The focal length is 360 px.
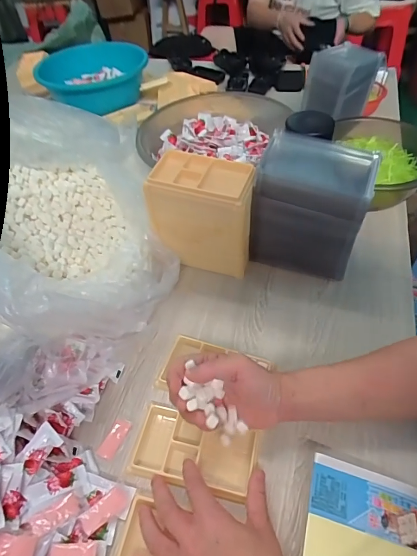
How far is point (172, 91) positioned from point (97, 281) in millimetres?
630

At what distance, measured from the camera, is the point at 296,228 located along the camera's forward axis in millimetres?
489

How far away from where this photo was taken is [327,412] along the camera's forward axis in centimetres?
36.5

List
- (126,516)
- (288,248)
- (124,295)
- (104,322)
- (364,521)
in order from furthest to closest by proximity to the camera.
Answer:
(288,248) > (124,295) > (104,322) > (126,516) > (364,521)

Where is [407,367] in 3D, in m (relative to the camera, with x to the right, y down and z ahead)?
(0.191, 0.086, 0.347)

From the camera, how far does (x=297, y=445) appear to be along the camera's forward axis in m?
0.395

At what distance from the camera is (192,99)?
2.554 feet

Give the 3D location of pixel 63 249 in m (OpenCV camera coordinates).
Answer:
(-0.228, -0.045, 0.565)

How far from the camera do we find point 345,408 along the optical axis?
14.23 inches

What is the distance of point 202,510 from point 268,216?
0.349m

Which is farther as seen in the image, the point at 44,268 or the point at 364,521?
the point at 44,268

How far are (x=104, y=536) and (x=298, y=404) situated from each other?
0.227m

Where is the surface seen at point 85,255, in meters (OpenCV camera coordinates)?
(-0.195, -0.035, 0.569)

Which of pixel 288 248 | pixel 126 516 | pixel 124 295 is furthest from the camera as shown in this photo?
pixel 288 248

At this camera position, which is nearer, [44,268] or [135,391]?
[135,391]

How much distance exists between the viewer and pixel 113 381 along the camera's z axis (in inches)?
18.02

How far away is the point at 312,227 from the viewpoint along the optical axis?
0.478 metres

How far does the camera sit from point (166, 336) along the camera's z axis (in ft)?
1.636

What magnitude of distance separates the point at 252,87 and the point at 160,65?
13.30 inches

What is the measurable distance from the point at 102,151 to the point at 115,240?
0.473 ft

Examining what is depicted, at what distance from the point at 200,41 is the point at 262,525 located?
203.7cm

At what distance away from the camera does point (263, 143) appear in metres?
0.712

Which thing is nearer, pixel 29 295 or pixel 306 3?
pixel 29 295
